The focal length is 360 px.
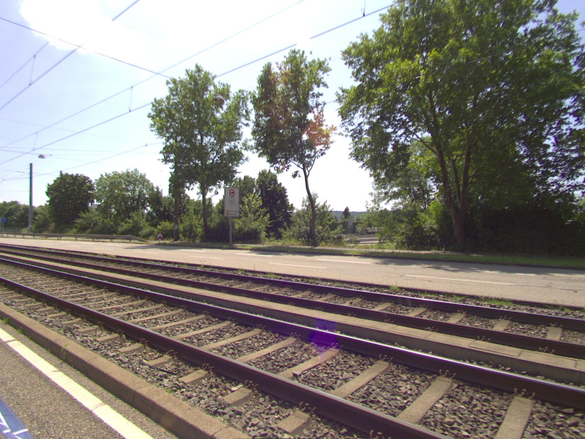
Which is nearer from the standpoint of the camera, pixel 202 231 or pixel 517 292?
pixel 517 292

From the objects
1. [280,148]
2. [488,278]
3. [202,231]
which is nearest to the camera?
[488,278]

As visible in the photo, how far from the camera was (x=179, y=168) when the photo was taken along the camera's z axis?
37782 millimetres

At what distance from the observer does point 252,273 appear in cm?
1112

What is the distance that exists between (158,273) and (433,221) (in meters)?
21.2

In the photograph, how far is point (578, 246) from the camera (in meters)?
22.1

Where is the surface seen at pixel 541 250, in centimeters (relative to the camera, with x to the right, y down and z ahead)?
(1504, 180, 2260)

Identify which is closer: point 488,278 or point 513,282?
point 513,282

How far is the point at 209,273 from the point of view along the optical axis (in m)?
11.1

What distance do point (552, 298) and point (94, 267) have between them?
13.5 meters

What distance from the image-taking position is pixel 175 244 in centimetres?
3303

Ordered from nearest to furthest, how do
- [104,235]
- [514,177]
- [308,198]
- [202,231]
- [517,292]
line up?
[517,292]
[514,177]
[308,198]
[202,231]
[104,235]

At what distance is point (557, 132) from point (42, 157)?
42985mm

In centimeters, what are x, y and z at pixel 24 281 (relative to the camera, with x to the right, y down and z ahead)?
(-765, 172, 1014)

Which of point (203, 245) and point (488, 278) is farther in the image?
point (203, 245)

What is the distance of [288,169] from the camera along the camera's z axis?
1113 inches

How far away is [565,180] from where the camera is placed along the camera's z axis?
77.4 ft

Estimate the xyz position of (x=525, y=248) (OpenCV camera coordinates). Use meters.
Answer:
(14.47, 1.74, 23.27)

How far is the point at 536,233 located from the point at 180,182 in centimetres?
2854

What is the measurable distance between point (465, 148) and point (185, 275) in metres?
21.7

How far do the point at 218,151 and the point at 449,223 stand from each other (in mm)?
23995

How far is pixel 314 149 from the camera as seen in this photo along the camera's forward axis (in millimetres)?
26705

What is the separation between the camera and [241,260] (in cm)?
1714
